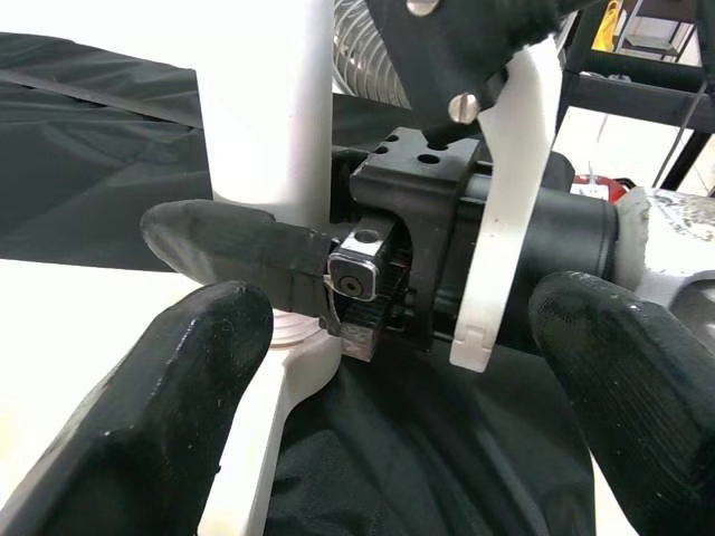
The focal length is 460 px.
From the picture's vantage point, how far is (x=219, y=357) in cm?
7.4

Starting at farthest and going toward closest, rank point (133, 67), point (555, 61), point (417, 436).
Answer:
1. point (133, 67)
2. point (417, 436)
3. point (555, 61)

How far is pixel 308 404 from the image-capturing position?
173mm

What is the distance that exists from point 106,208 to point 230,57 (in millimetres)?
186

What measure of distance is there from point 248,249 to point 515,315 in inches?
2.78

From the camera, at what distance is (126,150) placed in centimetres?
30.3

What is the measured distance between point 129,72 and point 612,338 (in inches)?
18.02

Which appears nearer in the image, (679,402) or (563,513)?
(679,402)

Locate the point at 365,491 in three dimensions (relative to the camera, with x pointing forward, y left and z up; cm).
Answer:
(14.8, -0.1, -7.6)

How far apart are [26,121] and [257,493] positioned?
0.332 metres

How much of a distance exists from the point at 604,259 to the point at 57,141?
340 mm

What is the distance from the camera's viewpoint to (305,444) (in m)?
0.159

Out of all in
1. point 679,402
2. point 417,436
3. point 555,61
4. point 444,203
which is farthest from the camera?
point 417,436

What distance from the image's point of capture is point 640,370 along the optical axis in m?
0.066

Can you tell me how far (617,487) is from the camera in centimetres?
7.0

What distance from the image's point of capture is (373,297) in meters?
0.108

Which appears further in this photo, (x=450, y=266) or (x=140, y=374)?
(x=450, y=266)

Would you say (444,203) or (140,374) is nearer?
(140,374)

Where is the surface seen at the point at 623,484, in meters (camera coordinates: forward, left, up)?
(0.068, -0.040, -0.034)

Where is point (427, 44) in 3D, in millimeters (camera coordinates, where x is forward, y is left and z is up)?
(74, -10, 36)

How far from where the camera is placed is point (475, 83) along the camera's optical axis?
7.5cm

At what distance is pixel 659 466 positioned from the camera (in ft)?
0.199

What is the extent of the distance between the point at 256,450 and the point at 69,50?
471 millimetres
